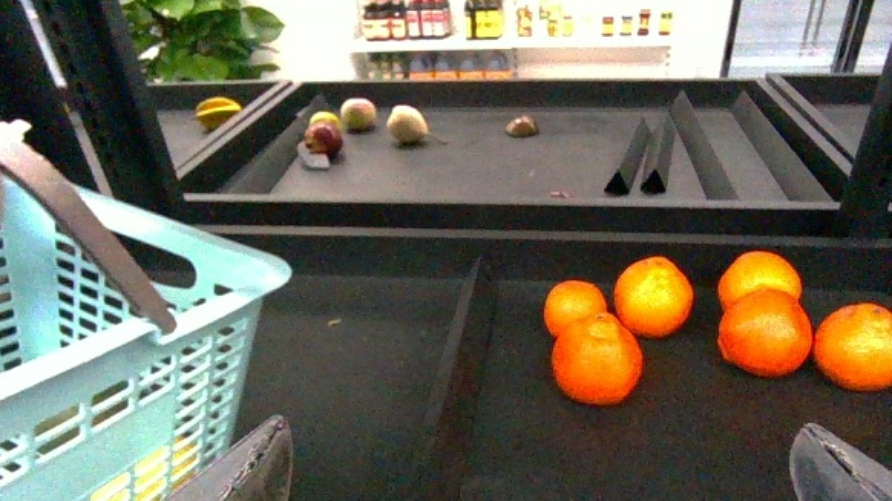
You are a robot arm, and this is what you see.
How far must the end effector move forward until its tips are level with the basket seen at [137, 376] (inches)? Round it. ~7in
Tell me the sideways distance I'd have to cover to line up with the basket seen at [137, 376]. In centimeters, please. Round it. Left 20cm
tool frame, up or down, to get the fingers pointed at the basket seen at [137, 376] Down
